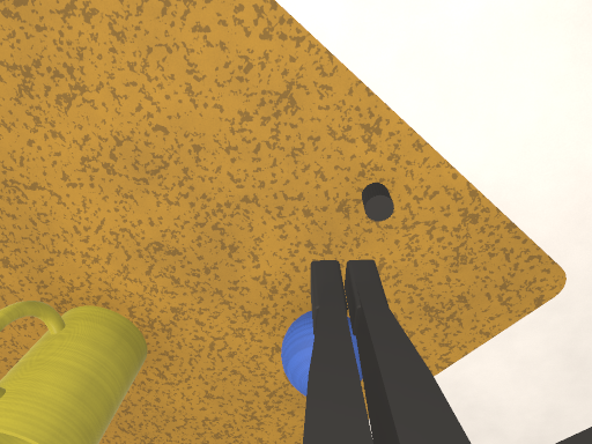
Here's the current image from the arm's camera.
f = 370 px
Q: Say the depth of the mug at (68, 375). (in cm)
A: Around 22.5 cm.
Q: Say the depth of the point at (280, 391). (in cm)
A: Around 30.3 cm.
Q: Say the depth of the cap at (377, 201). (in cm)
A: Around 20.1 cm.
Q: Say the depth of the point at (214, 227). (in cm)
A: Around 23.8 cm.
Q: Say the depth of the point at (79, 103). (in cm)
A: Around 20.8 cm.
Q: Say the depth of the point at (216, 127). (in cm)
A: Around 20.9 cm.
